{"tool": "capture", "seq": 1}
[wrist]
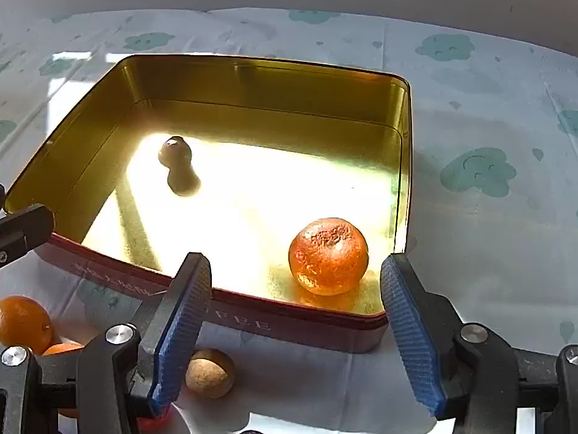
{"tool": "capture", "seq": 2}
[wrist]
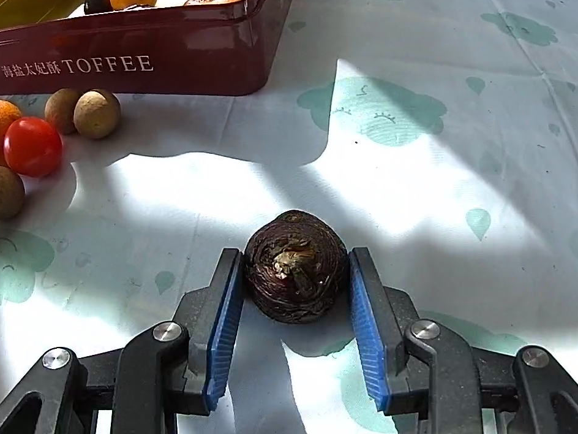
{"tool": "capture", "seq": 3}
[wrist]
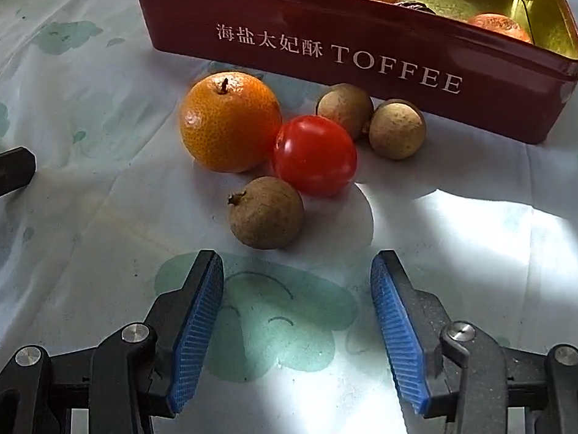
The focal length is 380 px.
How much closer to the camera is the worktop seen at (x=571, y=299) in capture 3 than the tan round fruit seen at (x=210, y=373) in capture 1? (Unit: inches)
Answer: 1.5
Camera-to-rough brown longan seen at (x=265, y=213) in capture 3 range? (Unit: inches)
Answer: 4.7
